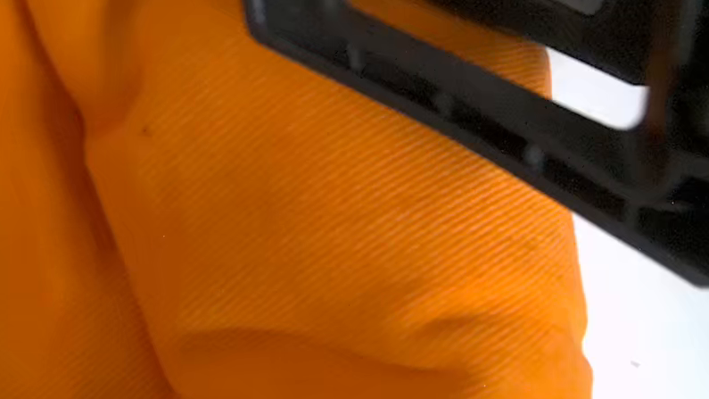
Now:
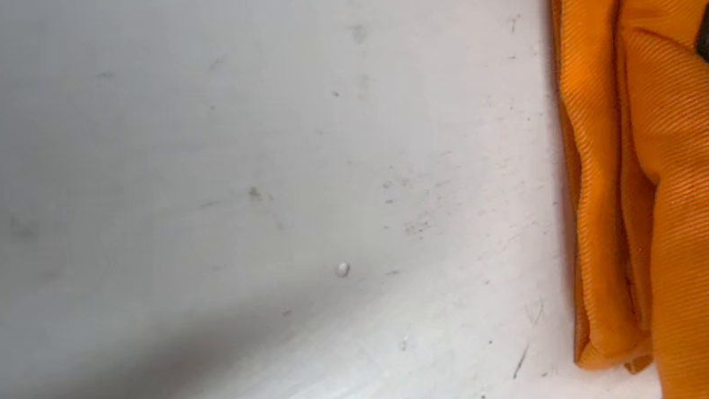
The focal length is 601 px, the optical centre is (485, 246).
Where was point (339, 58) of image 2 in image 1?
out of view
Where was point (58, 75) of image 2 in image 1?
out of view
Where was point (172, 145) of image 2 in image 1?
out of view
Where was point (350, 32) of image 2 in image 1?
out of view
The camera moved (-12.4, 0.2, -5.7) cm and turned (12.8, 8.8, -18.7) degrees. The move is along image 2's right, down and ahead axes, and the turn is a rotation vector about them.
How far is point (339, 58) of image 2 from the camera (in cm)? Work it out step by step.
Same point in image 1: out of view, so can't triangulate
Depth by eye ~ 12.3 cm
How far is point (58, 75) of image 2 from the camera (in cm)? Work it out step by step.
Same point in image 1: out of view, so can't triangulate
Depth by eye ~ 8.9 cm
